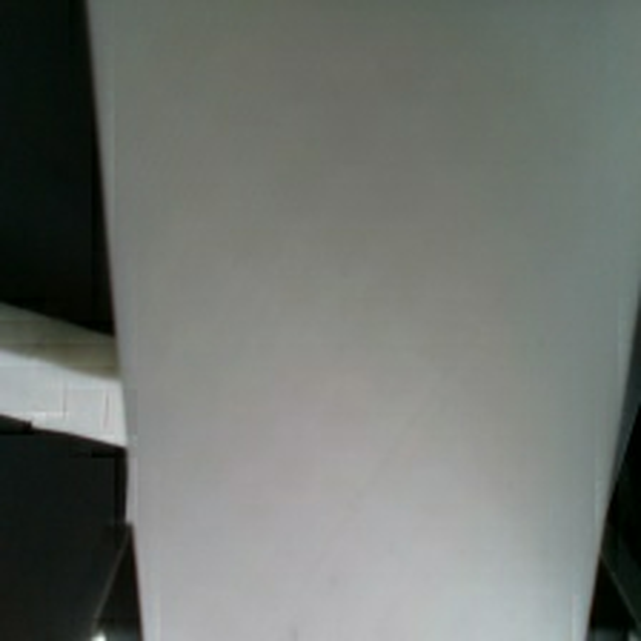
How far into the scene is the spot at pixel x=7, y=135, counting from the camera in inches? 8.3
